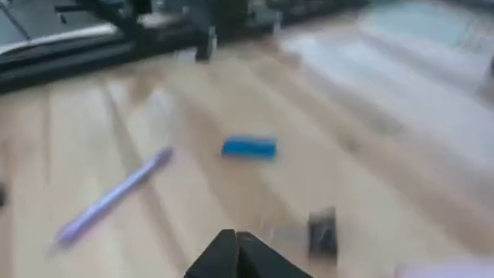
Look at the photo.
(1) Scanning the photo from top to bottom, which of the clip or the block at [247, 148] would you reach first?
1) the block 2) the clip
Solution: 1) the block
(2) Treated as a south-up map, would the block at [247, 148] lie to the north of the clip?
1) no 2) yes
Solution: 1) no
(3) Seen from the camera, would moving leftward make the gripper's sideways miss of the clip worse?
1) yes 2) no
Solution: 1) yes
